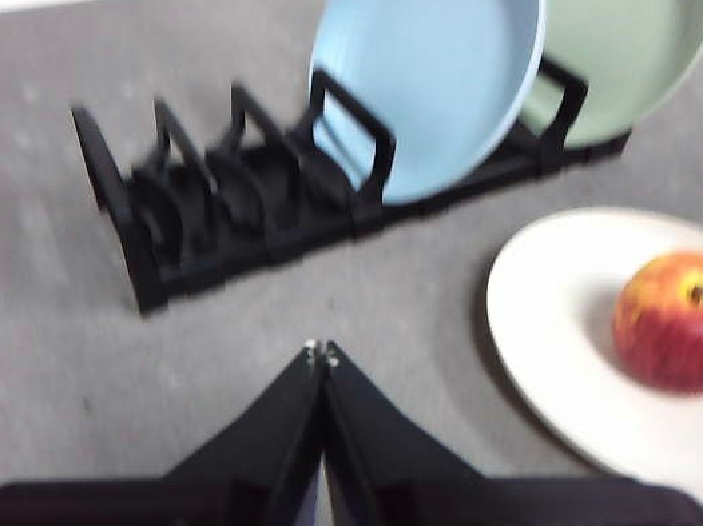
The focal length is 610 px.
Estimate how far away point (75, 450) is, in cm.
30.0
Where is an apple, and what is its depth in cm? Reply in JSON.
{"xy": [675, 322], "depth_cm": 30.7}
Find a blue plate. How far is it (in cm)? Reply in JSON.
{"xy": [432, 31], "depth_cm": 42.4}
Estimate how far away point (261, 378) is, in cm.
33.5
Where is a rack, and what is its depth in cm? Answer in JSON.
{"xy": [199, 219], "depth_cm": 39.8}
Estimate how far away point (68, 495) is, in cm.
5.6
